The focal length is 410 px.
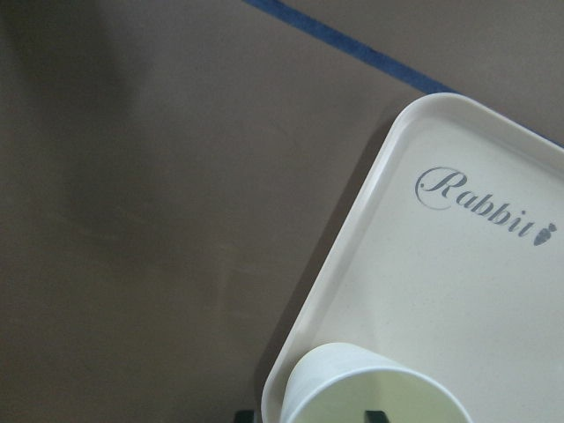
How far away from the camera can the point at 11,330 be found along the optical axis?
223 millimetres

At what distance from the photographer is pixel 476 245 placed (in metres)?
0.241

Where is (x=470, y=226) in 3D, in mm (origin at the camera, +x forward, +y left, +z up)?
(242, -111, -7)

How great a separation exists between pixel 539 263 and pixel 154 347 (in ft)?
0.750

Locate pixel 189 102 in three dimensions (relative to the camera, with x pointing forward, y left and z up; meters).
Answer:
(0.238, 0.054, 0.065)

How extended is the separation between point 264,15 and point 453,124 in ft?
0.425

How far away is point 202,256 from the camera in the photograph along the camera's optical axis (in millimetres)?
233

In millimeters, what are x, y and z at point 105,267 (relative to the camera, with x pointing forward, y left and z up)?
(229, 99, -30)

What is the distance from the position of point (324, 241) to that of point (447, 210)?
0.246ft

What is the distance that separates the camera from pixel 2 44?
23.3cm

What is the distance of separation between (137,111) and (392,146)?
0.487 feet

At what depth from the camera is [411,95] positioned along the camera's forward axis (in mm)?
247

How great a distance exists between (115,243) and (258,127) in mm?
105

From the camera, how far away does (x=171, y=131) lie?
236 mm

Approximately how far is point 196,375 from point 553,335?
209 mm

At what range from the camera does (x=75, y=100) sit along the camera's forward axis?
234 mm

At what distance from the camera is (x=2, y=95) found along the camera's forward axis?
232 millimetres

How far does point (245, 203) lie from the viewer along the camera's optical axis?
0.775 feet
